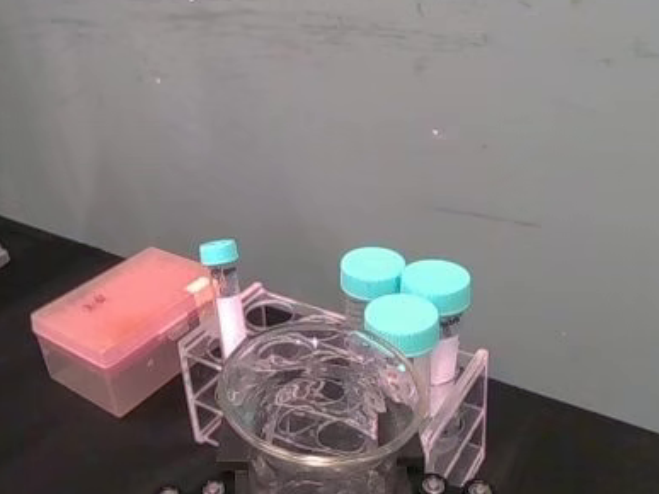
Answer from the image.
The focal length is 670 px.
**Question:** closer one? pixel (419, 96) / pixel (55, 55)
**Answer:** pixel (419, 96)

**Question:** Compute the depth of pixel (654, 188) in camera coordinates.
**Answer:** 0.630m

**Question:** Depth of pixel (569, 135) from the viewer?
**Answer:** 0.647m

